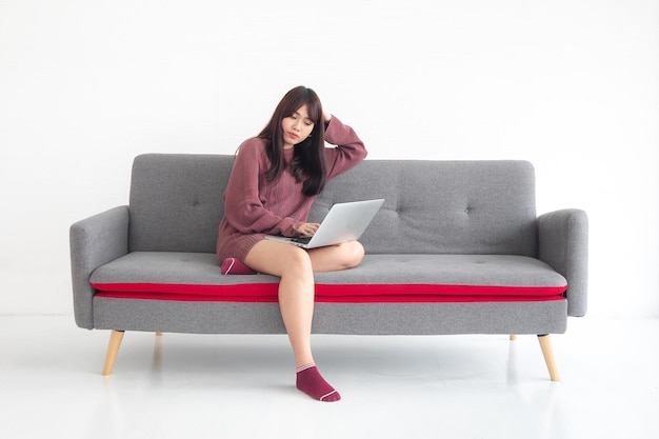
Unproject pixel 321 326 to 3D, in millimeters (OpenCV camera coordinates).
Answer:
(-28, 384, 2867)

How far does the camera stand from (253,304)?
113 inches

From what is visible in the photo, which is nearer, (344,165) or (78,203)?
(344,165)

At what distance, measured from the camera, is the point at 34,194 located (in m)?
4.17

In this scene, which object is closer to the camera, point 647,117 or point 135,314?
point 135,314

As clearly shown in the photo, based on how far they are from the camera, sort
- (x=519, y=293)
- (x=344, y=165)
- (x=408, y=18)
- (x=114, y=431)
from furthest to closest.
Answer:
(x=408, y=18) → (x=344, y=165) → (x=519, y=293) → (x=114, y=431)

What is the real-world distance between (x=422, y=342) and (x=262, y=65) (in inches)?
63.3

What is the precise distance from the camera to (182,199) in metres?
3.46

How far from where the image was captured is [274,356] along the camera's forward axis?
3.32 meters

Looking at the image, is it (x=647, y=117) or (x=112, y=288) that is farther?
(x=647, y=117)

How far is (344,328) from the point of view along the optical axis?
2871 mm

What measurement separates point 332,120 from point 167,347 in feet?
3.95

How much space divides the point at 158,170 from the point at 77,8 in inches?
46.4

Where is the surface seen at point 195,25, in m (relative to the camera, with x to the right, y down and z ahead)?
(-0.68, -0.98, 4.07)

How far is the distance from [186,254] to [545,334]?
1488 millimetres

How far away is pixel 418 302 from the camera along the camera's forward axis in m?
2.87

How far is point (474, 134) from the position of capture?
411 cm

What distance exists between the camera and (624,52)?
4109mm

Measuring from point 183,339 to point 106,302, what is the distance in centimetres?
75

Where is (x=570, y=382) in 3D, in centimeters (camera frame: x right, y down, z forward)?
(88, 60, 294)

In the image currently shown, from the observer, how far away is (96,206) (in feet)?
13.7

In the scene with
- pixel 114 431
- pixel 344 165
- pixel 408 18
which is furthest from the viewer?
pixel 408 18

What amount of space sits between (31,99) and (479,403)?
2785mm
